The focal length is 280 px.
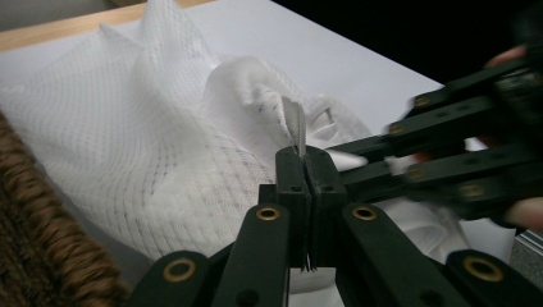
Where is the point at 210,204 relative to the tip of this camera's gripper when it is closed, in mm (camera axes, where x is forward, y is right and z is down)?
(45, -44, 21)

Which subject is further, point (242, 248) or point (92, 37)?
point (92, 37)

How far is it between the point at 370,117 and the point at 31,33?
431 mm

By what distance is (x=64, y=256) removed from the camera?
6.8 centimetres

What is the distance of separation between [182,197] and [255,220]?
0.107 m

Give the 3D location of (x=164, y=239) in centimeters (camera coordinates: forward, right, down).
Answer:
(14.9, -5.8, 4.6)

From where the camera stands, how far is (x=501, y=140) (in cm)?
12.7

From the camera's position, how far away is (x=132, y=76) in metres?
0.284

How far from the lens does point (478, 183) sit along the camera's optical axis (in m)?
0.116

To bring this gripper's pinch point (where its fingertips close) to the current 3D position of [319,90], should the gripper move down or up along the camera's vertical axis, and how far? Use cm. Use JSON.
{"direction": "up", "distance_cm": 8.4}

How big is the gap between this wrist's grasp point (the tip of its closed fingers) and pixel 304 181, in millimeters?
28

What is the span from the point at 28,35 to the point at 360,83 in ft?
1.383

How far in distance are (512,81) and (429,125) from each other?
0.124ft

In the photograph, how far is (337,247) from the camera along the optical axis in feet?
0.249

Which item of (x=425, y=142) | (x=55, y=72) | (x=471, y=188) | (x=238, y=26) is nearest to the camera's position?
(x=471, y=188)

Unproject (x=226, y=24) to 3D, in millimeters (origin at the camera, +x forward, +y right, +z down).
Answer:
(406, -67, -189)

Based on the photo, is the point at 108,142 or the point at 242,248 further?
the point at 108,142

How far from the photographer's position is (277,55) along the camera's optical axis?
37.2cm

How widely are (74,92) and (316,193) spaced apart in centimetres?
29.2

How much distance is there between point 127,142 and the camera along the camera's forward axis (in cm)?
23.4

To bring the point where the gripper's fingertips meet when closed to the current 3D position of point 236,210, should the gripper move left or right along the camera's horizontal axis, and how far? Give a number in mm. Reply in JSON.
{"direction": "left", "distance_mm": 29}

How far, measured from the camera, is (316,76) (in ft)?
1.164

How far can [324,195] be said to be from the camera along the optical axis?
2.98 inches

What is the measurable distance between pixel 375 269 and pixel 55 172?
246 mm

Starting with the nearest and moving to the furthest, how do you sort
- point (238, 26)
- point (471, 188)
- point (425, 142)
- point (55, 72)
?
point (471, 188) → point (425, 142) → point (55, 72) → point (238, 26)

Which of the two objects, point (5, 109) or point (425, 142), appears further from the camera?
point (5, 109)

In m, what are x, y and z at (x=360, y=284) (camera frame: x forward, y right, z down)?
(0.063, 0.020, 0.030)
